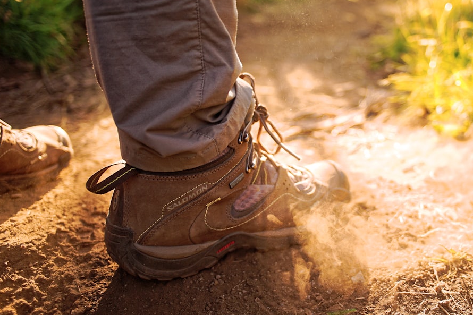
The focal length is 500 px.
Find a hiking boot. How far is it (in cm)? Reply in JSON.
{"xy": [212, 207], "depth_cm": 58.0}
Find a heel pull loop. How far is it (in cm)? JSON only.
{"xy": [109, 179], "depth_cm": 53.9}
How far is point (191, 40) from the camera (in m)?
0.48
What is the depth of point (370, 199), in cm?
73.4
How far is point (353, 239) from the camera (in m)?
0.65
